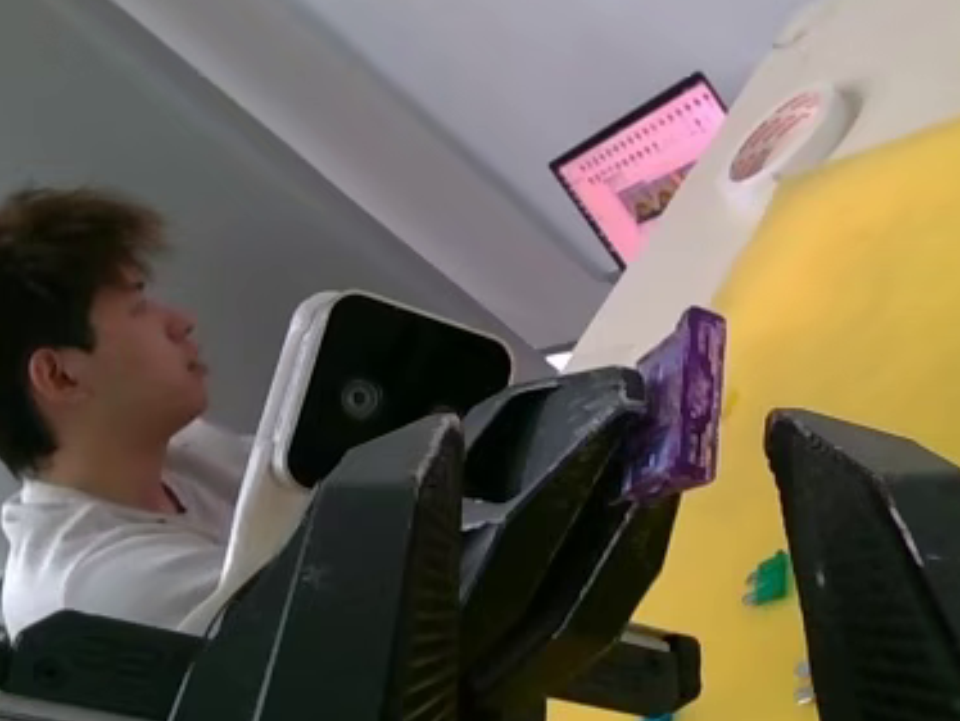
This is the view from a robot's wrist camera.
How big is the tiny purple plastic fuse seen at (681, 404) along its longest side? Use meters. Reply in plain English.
Measured end to end, the tiny purple plastic fuse seen at (681, 404) is approximately 0.019 m.
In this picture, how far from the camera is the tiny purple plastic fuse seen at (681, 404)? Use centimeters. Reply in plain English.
The depth of the tiny purple plastic fuse seen at (681, 404) is 10.6 cm.
